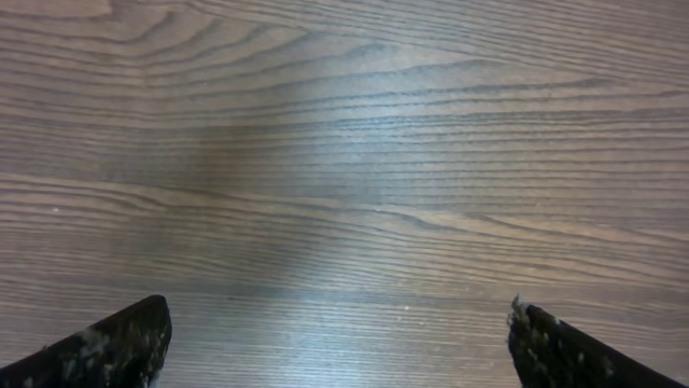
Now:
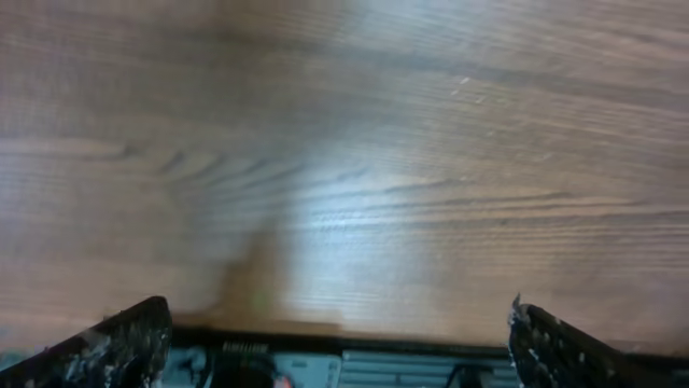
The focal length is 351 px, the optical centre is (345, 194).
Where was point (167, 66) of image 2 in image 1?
hidden
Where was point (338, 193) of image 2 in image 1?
out of view
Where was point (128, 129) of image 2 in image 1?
hidden
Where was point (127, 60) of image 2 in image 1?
[104, 312]
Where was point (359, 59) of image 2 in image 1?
[313, 298]
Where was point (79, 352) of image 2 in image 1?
on the gripper
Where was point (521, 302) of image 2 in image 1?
on the gripper
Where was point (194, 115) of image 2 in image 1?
hidden
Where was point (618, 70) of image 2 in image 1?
[529, 289]
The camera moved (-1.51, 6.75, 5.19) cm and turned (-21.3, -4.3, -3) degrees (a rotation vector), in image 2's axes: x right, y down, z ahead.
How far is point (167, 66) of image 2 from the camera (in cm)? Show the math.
In image 1: hidden, so can't triangulate
Estimated depth ≈ 23.8 cm
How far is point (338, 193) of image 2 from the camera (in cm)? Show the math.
In image 1: out of view, so can't triangulate
Estimated depth ≈ 29.4 cm
